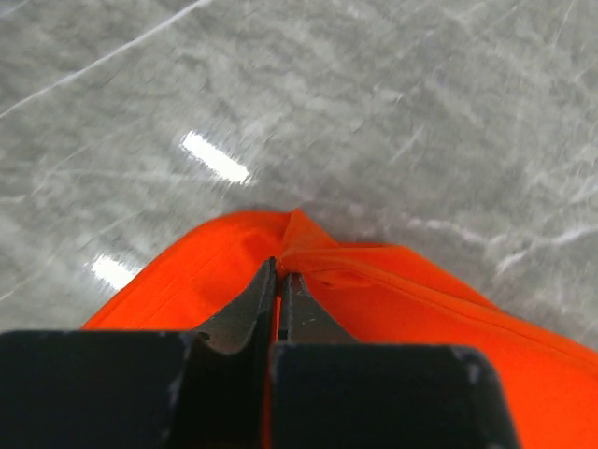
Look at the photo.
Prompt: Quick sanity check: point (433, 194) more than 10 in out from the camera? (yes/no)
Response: no

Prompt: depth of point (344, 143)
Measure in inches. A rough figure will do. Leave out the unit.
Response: 8

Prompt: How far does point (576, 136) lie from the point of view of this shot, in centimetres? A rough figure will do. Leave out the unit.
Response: 22

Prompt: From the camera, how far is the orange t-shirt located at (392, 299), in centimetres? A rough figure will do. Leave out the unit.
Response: 21

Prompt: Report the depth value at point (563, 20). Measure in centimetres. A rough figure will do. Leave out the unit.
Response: 21

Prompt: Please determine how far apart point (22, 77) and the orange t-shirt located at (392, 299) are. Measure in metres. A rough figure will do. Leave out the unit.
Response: 0.22

